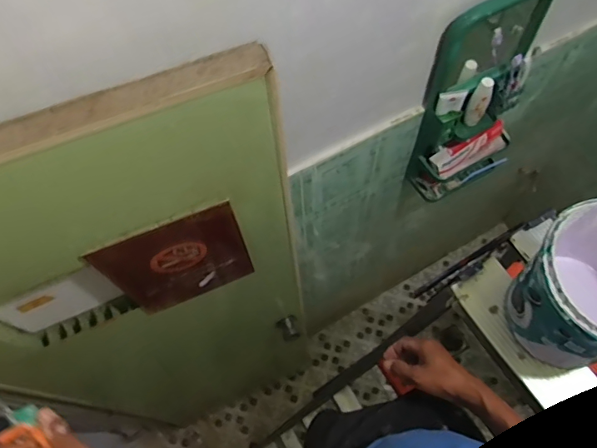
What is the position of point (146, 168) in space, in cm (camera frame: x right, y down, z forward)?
(-19.0, -7.0, 61.3)

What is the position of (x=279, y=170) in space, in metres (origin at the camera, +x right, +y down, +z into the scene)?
(-0.027, -0.077, 0.685)

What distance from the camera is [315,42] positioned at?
0.776m

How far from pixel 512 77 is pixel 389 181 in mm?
413

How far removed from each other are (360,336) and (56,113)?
215.3 cm

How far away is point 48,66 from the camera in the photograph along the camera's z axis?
1.829 ft

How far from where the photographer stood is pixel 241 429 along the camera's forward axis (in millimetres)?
2268

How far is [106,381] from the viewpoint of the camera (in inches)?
86.37

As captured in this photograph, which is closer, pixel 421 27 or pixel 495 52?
pixel 421 27

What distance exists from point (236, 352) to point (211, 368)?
137 mm

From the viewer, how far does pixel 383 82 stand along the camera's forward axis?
92.8 cm

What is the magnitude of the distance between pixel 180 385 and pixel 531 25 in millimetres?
2057

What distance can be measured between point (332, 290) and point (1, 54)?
1.565 meters

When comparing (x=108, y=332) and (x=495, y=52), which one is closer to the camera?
(x=495, y=52)

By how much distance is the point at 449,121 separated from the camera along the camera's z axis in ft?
3.498

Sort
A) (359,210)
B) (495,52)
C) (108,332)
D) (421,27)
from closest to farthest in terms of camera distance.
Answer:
(421,27) < (495,52) < (359,210) < (108,332)

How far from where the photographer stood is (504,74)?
1103 millimetres

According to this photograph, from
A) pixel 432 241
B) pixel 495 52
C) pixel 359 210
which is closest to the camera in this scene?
pixel 495 52

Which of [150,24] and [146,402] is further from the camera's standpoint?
[146,402]

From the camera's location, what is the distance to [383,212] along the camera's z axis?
1.522m

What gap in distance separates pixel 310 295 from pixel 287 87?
3.839 ft

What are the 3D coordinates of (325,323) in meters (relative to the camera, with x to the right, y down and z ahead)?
(0.141, 0.501, 2.392)

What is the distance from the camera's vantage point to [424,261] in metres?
2.555
